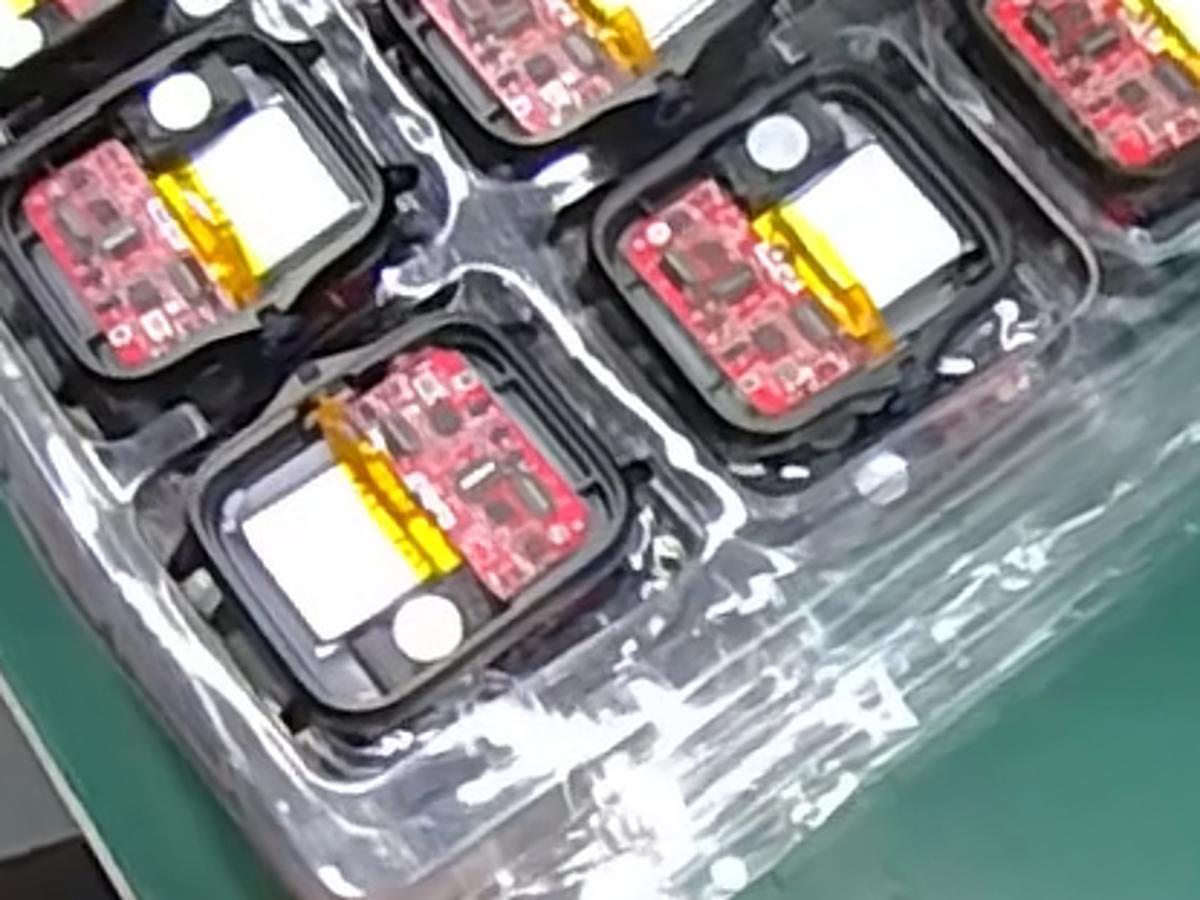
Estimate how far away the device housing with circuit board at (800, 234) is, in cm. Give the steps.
Endpoints: (661, 353), (944, 137)
Actual span ~ 4.2 cm
Span in the image = sqrt((944 - 661)**2 + (353 - 137)**2) = 356 px
Focal length ~ 1740 px
Depth = focal length * actual span / span in the image = 1740 * 4.2 / 356 = 20.5 cm
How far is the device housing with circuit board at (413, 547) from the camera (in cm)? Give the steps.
Endpoints: (243, 620), (558, 385)
Actual span ~ 4.4 cm
Span in the image = sqrt((558 - 243)**2 + (620 - 385)**2) = 393 px
Depth = focal length * actual span / span in the image = 1740 * 4.4 / 393 = 19.5 cm
